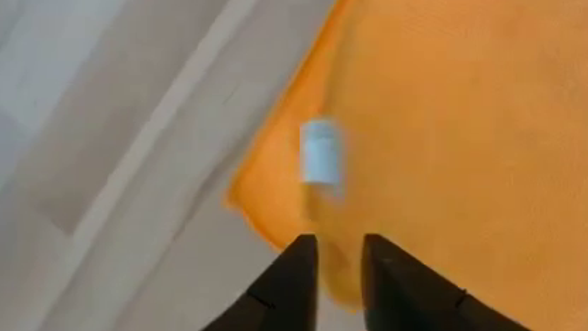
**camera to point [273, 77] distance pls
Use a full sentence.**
The distance between the lens and point [273, 77] is 0.216 m.

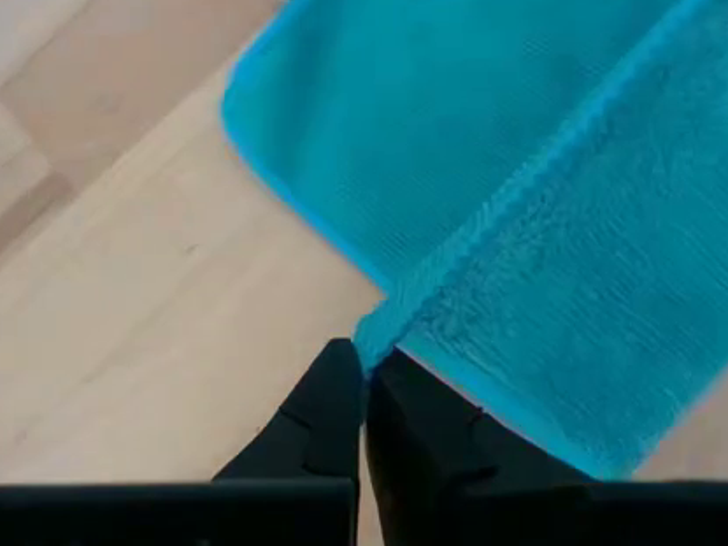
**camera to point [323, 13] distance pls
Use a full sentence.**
The distance between the lens and point [323, 13] is 0.177 m.

